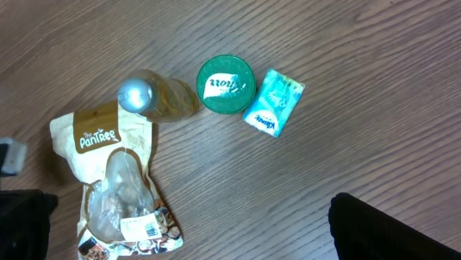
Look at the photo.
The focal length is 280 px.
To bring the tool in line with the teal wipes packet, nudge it right.
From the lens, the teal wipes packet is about 35.1cm away.
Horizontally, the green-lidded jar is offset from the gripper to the right.
